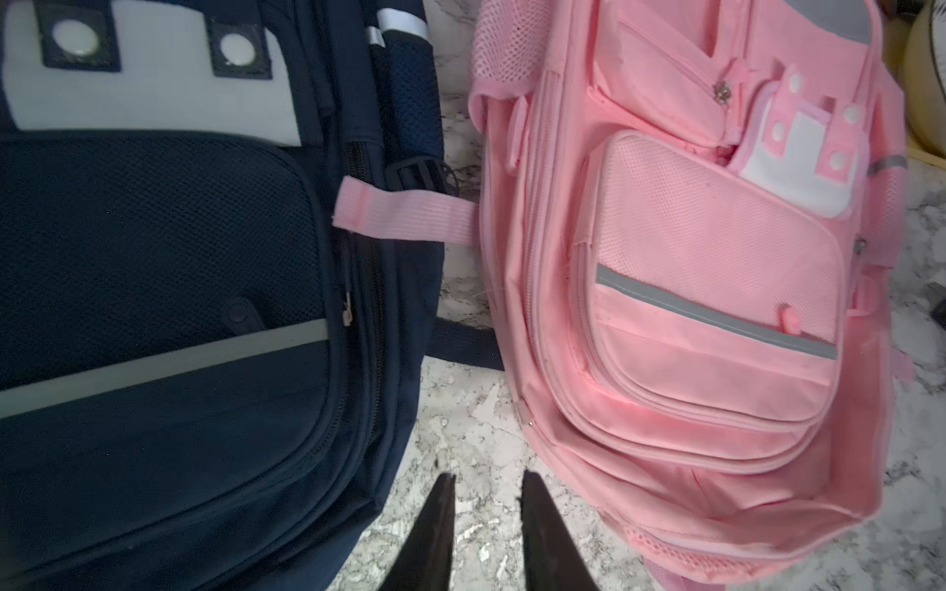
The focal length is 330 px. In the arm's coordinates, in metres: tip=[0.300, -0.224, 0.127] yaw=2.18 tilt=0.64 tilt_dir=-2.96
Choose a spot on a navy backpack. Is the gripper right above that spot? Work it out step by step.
Navy backpack: at (215, 333)
Going straight down, the gripper lands at: (424, 404)
Offset right in the picture ≈ -0.095 m
Offset up in the picture ≈ 0.041 m
Picture right, in the arm's axes = (cos(yaw), sin(yaw)) = (cos(2.18), sin(2.18)) = (-0.572, 0.820)
Picture up, in the arm's axes = (-sin(yaw), cos(yaw)) = (-0.820, -0.572)
Move = offset right · picture right + offset up · picture up = -0.095 · (-0.572, 0.820) + 0.041 · (-0.820, -0.572) = (0.021, -0.101) m
New position = tip + move = (0.300, -0.224) + (0.021, -0.101) = (0.321, -0.325) m
Length of the move = √(0.021² + (-0.101)²) = 0.103 m
Lined up (within 0.02 m)? 0.103 ≥ 0.02, so no
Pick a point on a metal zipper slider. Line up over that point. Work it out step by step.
Metal zipper slider: at (346, 312)
Going straight down, the gripper lands at: (424, 404)
Offset right in the picture ≈ -0.043 m
Offset up in the picture ≈ 0.050 m
Picture right, in the arm's axes = (cos(yaw), sin(yaw)) = (cos(2.18), sin(2.18)) = (-0.572, 0.820)
Picture up, in the arm's axes = (-sin(yaw), cos(yaw)) = (-0.820, -0.572)
Move = offset right · picture right + offset up · picture up = -0.043 · (-0.572, 0.820) + 0.050 · (-0.820, -0.572) = (-0.016, -0.064) m
New position = tip + move = (0.300, -0.224) + (-0.016, -0.064) = (0.284, -0.288) m
Length of the move = √((-0.016)² + (-0.064)²) = 0.066 m
Lined up before moving (within 0.02 m)? 0.066 ≥ 0.02, so no
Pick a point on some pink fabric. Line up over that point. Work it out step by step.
Pink fabric: at (431, 216)
Going straight down, the gripper lands at: (424, 404)
Offset right in the picture ≈ -0.002 m
Offset up in the picture ≈ 0.098 m
Picture right, in the arm's axes = (cos(yaw), sin(yaw)) = (cos(2.18), sin(2.18)) = (-0.572, 0.820)
Picture up, in the arm's axes = (-sin(yaw), cos(yaw)) = (-0.820, -0.572)
Move = offset right · picture right + offset up · picture up = -0.002 · (-0.572, 0.820) + 0.098 · (-0.820, -0.572) = (-0.079, -0.058) m
New position = tip + move = (0.300, -0.224) + (-0.079, -0.058) = (0.221, -0.282) m
Length of the move = √((-0.079)² + (-0.058)²) = 0.098 m
Lined up before moving (within 0.02 m)? 0.098 ≥ 0.02, so no
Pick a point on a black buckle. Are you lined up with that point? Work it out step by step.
Black buckle: at (422, 171)
Going straight down, the gripper lands at: (424, 404)
Offset right in the picture ≈ -0.008 m
Offset up in the picture ≈ 0.121 m
Picture right, in the arm's axes = (cos(yaw), sin(yaw)) = (cos(2.18), sin(2.18)) = (-0.572, 0.820)
Picture up, in the arm's axes = (-sin(yaw), cos(yaw)) = (-0.820, -0.572)
Move = offset right · picture right + offset up · picture up = -0.008 · (-0.572, 0.820) + 0.121 · (-0.820, -0.572) = (-0.095, -0.076) m
New position = tip + move = (0.300, -0.224) + (-0.095, -0.076) = (0.205, -0.300) m
Length of the move = √((-0.095)² + (-0.076)²) = 0.122 m
Lined up (within 0.02 m)? 0.122 ≥ 0.02, so no
